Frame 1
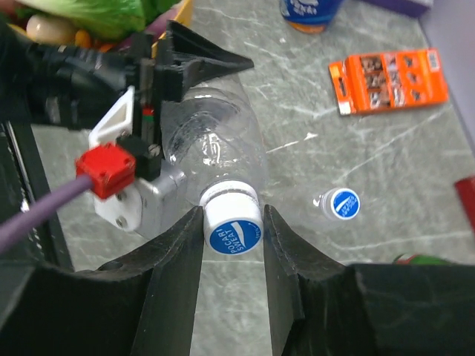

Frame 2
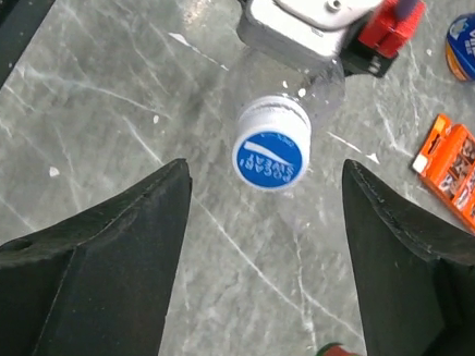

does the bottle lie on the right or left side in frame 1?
right

